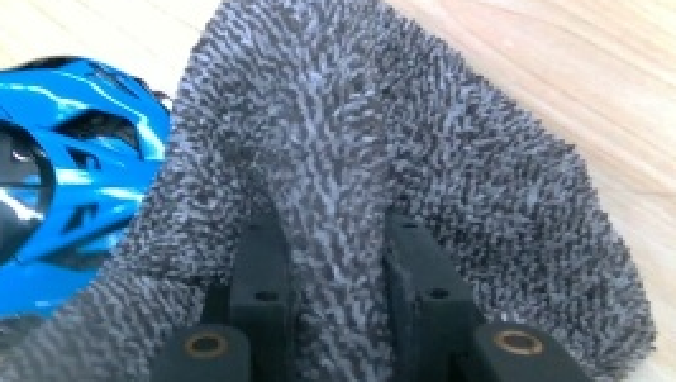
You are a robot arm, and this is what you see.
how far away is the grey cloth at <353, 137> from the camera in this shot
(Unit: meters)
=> 0.085 m
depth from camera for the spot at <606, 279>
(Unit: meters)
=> 0.097 m
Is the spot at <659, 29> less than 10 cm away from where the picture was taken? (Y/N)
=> N
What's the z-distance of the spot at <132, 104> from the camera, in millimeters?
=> 127 mm
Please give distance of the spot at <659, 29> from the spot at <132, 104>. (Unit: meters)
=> 0.134 m
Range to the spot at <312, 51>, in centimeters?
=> 9.1 cm
